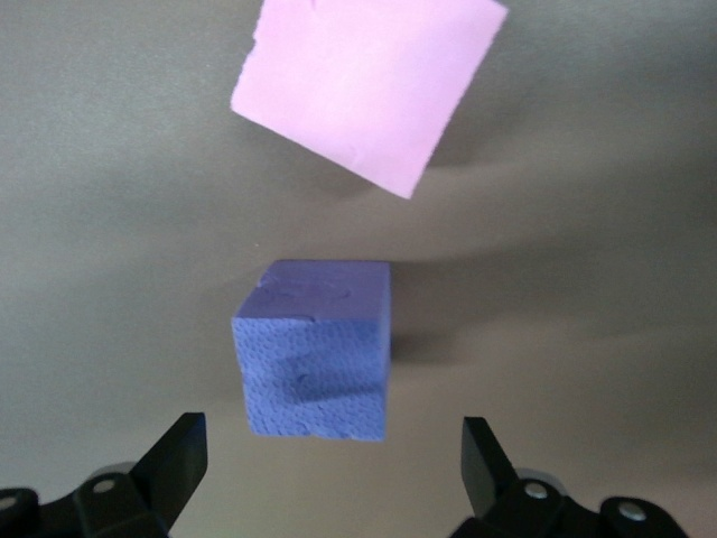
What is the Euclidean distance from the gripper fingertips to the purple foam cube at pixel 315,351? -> 3.4 cm.
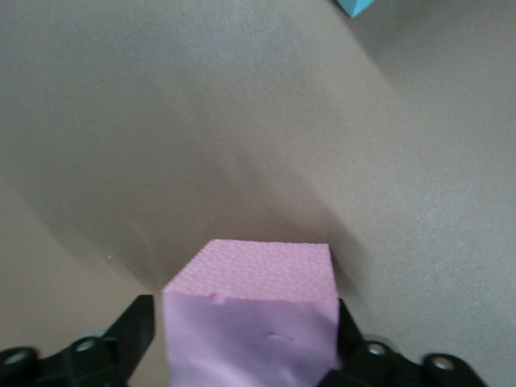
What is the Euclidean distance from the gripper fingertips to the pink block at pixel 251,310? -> 7.0 cm.
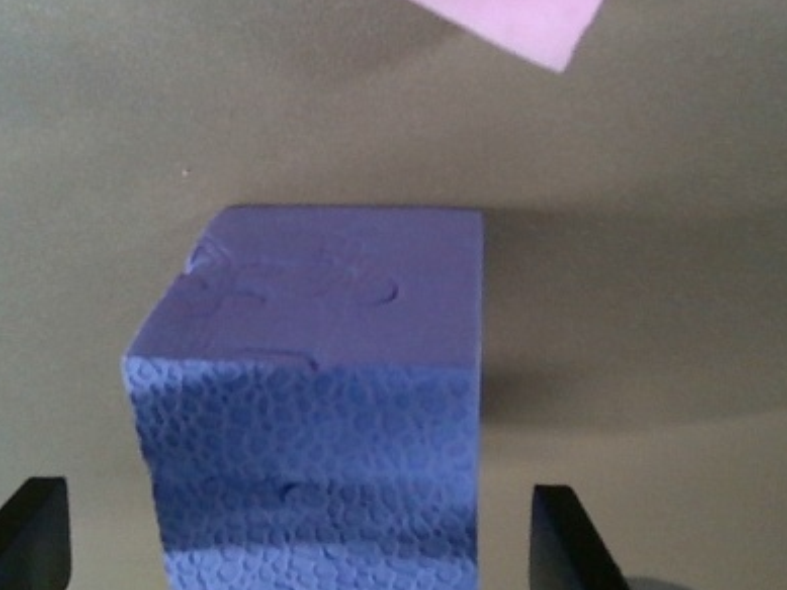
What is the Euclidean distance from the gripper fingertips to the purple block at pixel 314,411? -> 5.3 cm.
